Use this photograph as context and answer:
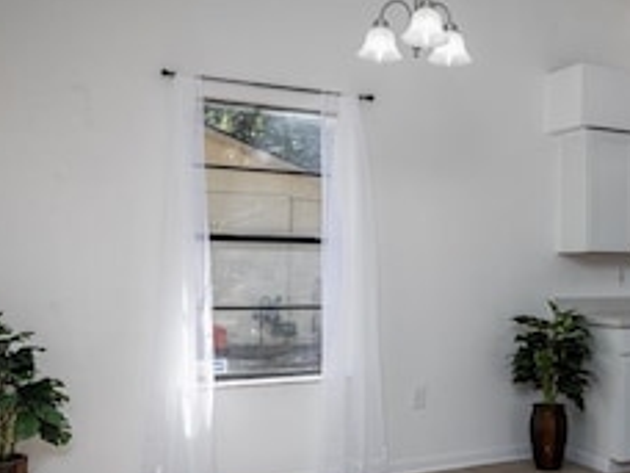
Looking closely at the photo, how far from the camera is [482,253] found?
4861mm

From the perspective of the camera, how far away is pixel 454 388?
4780 mm

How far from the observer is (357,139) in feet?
14.7

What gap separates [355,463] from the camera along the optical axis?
4.45m

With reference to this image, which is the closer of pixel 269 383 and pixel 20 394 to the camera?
pixel 20 394

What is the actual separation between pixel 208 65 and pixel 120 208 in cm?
89

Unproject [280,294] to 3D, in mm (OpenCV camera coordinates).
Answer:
(-163, 335, 4540)

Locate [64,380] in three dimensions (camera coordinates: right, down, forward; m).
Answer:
(-1.18, 0.71, 4.07)

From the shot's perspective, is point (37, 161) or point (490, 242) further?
point (490, 242)

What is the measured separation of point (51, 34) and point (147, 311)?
1431 mm

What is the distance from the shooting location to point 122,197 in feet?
13.7

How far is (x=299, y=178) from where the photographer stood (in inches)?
179

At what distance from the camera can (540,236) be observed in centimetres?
499

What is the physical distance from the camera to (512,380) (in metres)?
4.86

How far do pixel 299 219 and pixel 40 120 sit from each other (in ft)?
4.58

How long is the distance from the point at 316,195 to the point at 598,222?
1.82 m

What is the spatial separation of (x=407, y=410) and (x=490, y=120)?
190 centimetres

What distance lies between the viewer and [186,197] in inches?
164

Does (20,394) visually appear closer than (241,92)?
Yes

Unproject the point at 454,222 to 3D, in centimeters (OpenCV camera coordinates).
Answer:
(90, -8, 481)

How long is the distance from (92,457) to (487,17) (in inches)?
136
